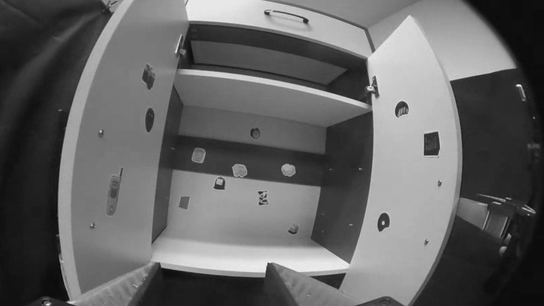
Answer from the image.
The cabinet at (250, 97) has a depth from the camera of 532 millimetres.
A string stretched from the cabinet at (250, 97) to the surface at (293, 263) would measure 461 millimetres.
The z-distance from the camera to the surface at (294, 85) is 466 millimetres.
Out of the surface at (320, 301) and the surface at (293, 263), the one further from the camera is the surface at (293, 263).
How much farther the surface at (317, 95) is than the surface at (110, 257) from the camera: 321 millimetres.
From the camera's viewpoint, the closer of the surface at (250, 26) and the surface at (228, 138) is the surface at (250, 26).
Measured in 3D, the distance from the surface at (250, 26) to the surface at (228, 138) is 369 millimetres.
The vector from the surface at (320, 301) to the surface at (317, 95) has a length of 467 millimetres.
